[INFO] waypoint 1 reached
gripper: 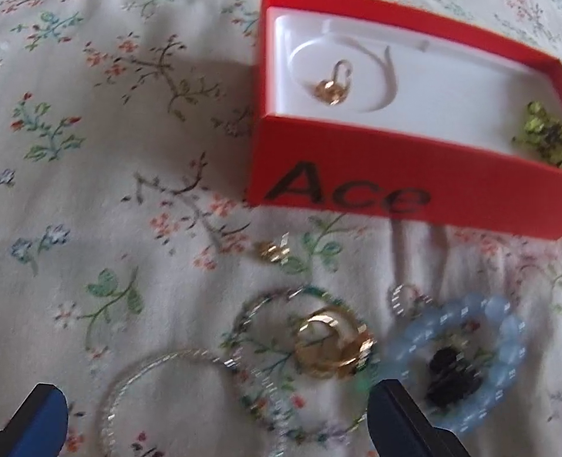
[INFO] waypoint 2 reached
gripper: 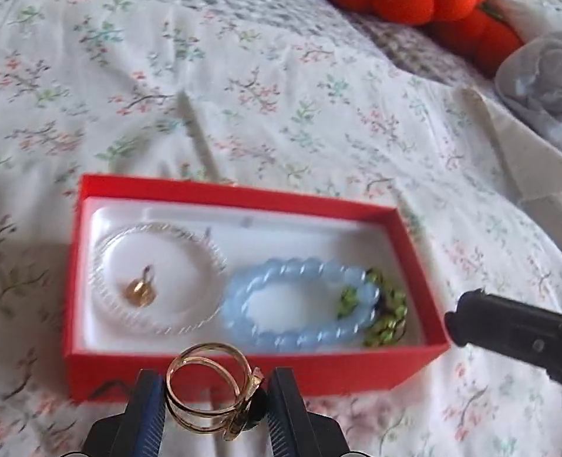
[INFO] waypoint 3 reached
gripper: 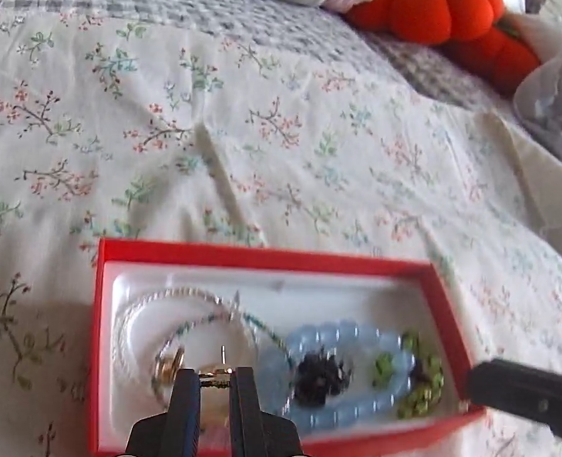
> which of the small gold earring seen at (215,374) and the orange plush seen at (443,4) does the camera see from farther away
The orange plush.
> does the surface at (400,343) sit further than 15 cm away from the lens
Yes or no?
Yes.
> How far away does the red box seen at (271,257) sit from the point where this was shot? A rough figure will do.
20 cm.
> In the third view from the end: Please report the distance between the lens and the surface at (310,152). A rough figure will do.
16 cm.
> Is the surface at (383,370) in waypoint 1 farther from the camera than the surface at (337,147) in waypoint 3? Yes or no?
No.
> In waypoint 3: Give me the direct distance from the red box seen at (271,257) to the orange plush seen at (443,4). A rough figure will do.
73 cm.
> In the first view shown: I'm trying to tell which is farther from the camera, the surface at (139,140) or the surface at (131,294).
The surface at (139,140).
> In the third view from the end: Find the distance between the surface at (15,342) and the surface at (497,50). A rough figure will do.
27 cm.
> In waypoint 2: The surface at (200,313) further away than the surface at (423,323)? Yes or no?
No.
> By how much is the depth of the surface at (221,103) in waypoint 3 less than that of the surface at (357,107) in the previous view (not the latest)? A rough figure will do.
9 cm.
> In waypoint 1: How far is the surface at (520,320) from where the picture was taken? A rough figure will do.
18 cm.
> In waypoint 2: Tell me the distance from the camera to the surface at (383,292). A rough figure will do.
22 cm.
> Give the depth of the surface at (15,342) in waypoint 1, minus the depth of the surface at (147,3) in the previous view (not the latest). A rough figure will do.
-25 cm.
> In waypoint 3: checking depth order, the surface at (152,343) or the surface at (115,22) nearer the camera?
The surface at (152,343).
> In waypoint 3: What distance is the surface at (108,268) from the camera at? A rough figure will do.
18 cm.
